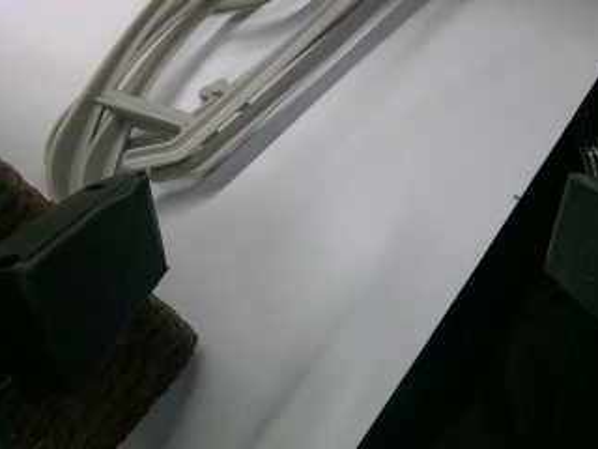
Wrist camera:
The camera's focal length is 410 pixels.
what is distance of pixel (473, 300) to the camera approximately 18.1 cm
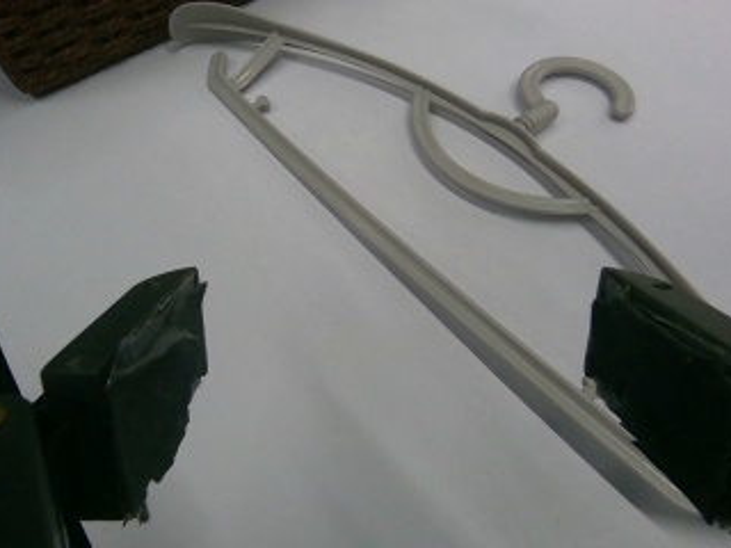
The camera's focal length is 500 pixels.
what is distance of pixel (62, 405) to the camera approximately 6.3 cm
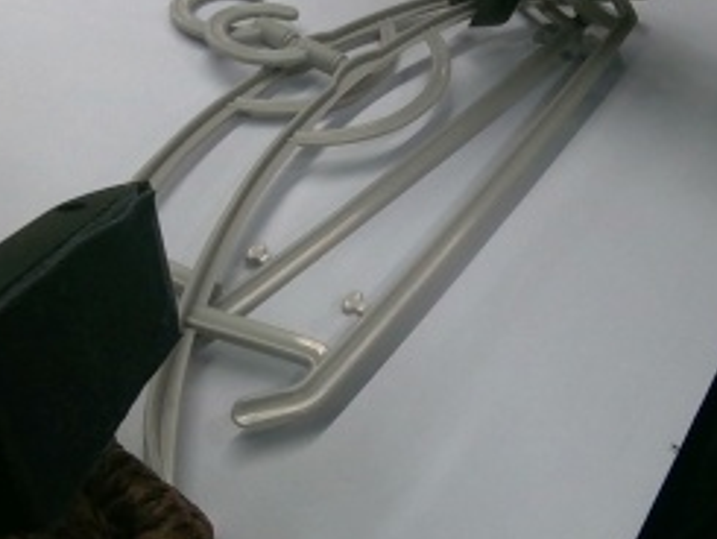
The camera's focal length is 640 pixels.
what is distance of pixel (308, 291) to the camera approximately 26.0 cm
